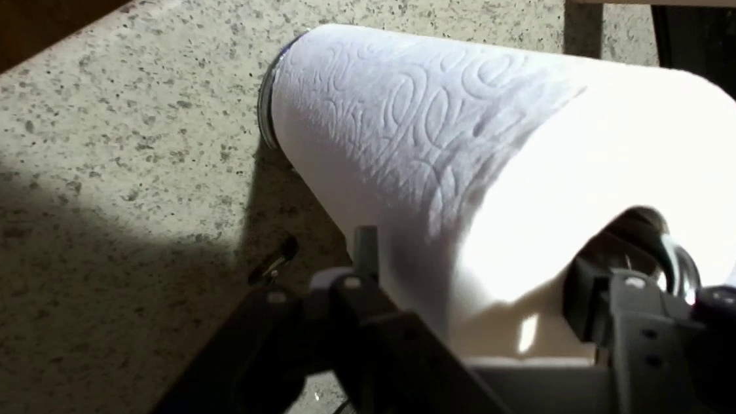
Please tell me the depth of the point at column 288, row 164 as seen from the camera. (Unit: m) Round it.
0.41 m.
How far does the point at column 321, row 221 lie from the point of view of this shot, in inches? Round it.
18 in.
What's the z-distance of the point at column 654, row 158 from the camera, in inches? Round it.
5 in.
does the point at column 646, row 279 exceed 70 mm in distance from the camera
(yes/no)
Yes.
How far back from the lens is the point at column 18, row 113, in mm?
333 mm.
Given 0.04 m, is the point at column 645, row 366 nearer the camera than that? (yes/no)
No.
